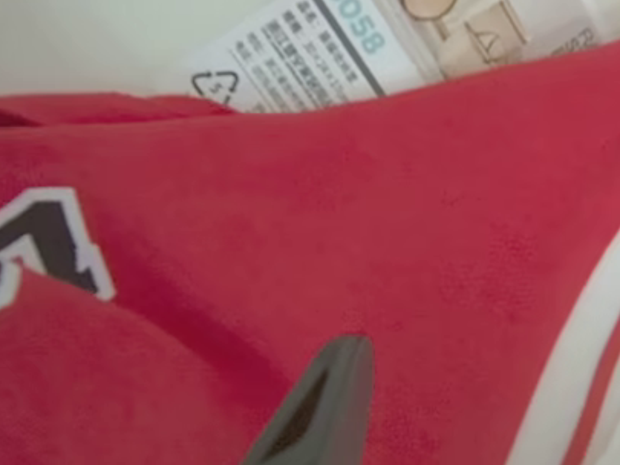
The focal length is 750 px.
<question>How far away from the viewer does point [319, 11] sit? Use a full sentence.</question>
<answer>Point [319, 11] sits 16.6 centimetres from the camera.</answer>
<question>Distance of point [512, 23] from the lens? Use a full sentence.</question>
<answer>The camera's distance to point [512, 23] comes out to 16.9 centimetres.</answer>
<question>How far into the scene is point [253, 159], counting from the camera? Use a full sentence.</question>
<answer>Point [253, 159] appears at a camera distance of 15.0 centimetres.</answer>
<question>In this image, is point [118, 68] over 38 centimetres away from the camera?</question>
<answer>No.</answer>
<question>Need depth of point [274, 165] from the camera. Use a full sentence.</question>
<answer>The camera depth at point [274, 165] is 14.9 centimetres.</answer>
<question>What's the length of the vector from point [319, 11] to point [274, 165]? Use a full sentence.</question>
<answer>A straight line from point [319, 11] to point [274, 165] would be 4.0 centimetres long.</answer>
<question>distance from camera to point [193, 120]? Use a full sentence.</question>
<answer>The depth of point [193, 120] is 15.7 centimetres.</answer>
